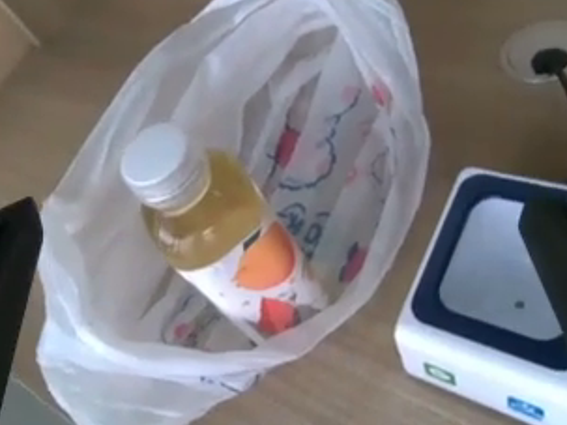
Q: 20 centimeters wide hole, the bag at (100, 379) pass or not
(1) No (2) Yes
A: (1) No
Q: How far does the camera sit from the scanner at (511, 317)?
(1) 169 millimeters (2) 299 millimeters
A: (2) 299 millimeters
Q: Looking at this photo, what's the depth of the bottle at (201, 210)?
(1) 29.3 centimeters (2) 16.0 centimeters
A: (1) 29.3 centimeters
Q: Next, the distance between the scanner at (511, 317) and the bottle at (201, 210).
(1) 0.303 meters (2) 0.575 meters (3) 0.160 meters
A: (3) 0.160 meters
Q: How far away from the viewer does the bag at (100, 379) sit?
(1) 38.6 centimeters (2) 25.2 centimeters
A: (1) 38.6 centimeters
